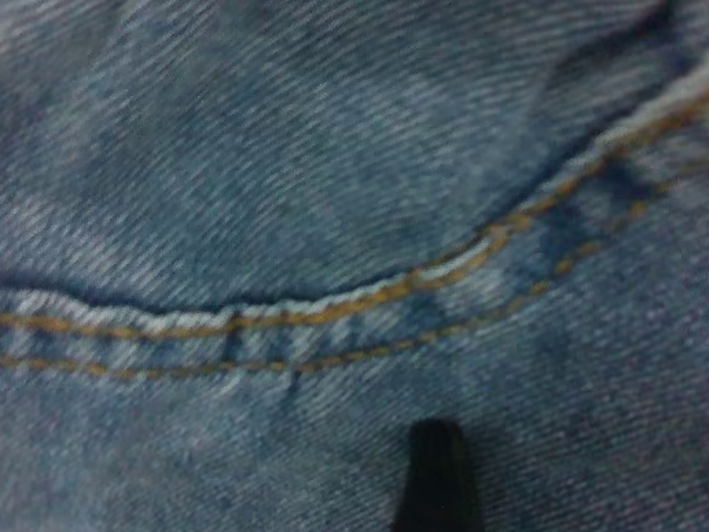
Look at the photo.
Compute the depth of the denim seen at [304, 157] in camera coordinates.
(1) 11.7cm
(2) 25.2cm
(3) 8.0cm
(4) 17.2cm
(1) 11.7cm
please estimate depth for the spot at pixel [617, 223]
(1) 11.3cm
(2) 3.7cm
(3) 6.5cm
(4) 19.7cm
(1) 11.3cm
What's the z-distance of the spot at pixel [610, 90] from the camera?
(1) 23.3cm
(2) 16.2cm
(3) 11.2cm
(3) 11.2cm
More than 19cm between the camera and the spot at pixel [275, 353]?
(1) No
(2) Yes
(1) No
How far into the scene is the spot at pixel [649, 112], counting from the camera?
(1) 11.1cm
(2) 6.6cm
(1) 11.1cm
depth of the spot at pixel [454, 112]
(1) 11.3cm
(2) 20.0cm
(1) 11.3cm
